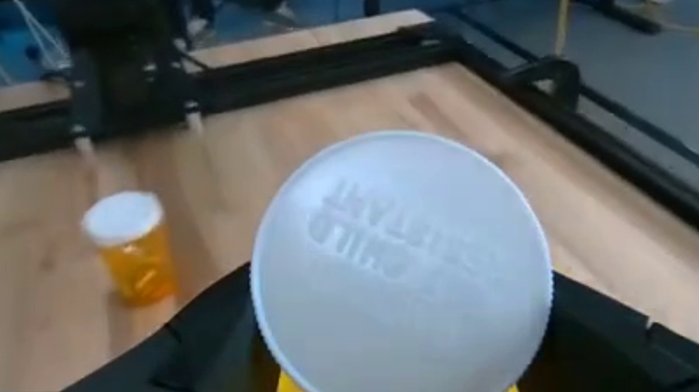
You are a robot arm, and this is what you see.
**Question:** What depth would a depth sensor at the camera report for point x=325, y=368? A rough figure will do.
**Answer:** Roughly 8 cm

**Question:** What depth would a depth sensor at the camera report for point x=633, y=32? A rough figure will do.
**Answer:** Roughly 285 cm

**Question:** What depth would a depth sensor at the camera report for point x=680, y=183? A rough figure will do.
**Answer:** Roughly 44 cm

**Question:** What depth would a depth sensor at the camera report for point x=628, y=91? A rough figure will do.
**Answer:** Roughly 236 cm

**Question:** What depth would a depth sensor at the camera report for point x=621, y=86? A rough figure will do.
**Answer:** Roughly 239 cm

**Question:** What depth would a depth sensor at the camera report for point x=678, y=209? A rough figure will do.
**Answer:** Roughly 43 cm

